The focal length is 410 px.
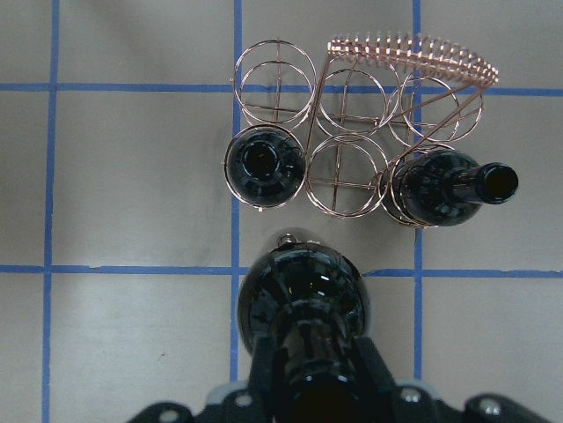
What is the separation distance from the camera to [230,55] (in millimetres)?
533

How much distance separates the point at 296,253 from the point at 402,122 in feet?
1.185

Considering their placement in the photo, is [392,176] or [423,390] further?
[392,176]

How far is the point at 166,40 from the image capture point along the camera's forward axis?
0.533 meters

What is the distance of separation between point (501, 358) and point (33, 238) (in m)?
0.628

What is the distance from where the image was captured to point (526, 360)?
52.5cm

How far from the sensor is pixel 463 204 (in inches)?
13.54

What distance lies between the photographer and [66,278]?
0.528m

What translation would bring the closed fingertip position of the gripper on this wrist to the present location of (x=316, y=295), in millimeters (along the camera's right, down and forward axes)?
(4, -17, 41)

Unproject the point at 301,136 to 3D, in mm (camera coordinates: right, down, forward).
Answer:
(19, -95, 531)

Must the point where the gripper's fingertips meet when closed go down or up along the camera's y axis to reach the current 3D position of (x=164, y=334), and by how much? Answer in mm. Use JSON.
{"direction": "down", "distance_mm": 102}

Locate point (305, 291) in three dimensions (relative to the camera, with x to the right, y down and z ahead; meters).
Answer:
(0.009, 0.041, 0.204)

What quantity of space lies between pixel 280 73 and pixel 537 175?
36.2 cm

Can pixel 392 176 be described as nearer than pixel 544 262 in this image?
Yes

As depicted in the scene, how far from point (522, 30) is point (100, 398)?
73.1 centimetres

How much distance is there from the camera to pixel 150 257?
52.9 cm

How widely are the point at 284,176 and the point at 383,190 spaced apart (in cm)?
16.0

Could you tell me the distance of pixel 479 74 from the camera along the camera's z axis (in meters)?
0.215

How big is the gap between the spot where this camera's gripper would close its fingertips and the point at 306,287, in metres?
0.050

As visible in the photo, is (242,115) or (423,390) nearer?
(423,390)

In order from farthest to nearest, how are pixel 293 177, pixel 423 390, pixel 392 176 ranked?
pixel 392 176, pixel 293 177, pixel 423 390

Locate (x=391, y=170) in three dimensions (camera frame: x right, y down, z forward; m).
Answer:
(0.110, -0.041, 0.431)

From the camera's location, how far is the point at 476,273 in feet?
1.732

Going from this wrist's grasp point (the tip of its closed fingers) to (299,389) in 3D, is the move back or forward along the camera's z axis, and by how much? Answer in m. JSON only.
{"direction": "back", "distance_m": 0.037}

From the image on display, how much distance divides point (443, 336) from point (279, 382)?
0.467 m

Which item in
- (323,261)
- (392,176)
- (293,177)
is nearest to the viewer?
(323,261)

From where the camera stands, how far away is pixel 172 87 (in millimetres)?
532
